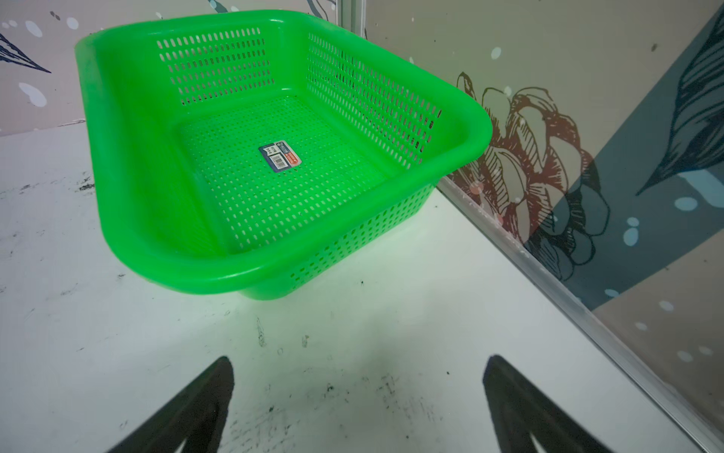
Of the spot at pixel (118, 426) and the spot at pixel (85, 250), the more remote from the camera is the spot at pixel (85, 250).
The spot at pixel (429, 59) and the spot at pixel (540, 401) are 366 millimeters apart.
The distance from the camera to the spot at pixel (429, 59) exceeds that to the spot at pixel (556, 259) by 61 millimeters.
